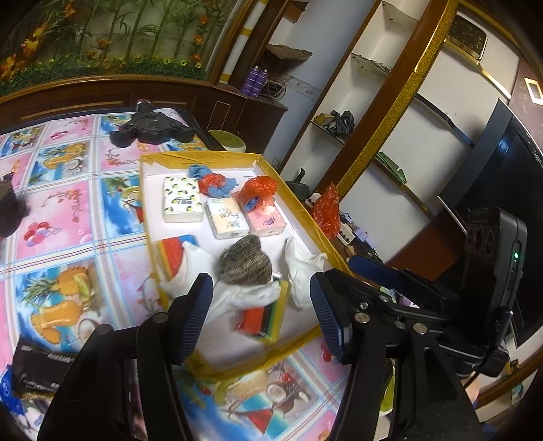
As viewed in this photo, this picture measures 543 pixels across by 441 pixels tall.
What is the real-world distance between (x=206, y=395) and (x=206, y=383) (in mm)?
13

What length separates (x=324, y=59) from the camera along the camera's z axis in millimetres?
1103

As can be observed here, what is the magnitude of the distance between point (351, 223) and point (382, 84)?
2.723 ft

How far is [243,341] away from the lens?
194mm

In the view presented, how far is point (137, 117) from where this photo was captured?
14.64 inches

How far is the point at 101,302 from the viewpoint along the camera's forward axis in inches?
6.17

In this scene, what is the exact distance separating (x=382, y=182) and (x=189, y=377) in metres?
1.235

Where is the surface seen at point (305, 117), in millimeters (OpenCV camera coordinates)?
(327, -757, 1354)

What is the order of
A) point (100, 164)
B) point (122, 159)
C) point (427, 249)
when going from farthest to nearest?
point (427, 249), point (122, 159), point (100, 164)

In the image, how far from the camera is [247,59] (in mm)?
1130

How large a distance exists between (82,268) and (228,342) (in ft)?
0.589

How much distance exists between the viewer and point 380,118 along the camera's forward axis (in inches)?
34.87

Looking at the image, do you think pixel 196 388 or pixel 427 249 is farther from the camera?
pixel 427 249

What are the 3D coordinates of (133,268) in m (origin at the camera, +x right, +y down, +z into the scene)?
(-0.142, 0.050, 0.201)

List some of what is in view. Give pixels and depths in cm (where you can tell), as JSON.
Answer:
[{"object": "white cloth", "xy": [251, 297], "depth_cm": 19.3}, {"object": "picture-patterned tablecloth", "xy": [68, 221]}, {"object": "dark packet", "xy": [41, 370]}]

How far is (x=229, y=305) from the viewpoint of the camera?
189 millimetres

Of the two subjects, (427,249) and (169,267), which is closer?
(169,267)

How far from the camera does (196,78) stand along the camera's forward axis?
1.038 m
